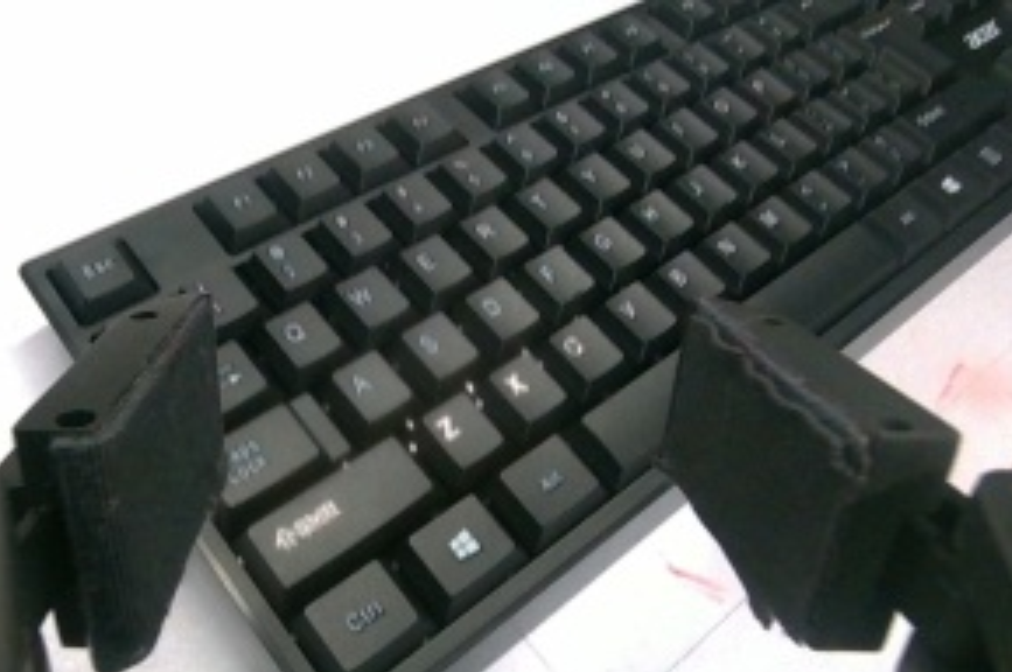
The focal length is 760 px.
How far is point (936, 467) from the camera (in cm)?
7.5
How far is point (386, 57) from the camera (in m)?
0.254
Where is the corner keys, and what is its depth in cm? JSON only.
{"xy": [369, 509], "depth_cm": 14.9}
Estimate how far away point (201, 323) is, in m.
0.105
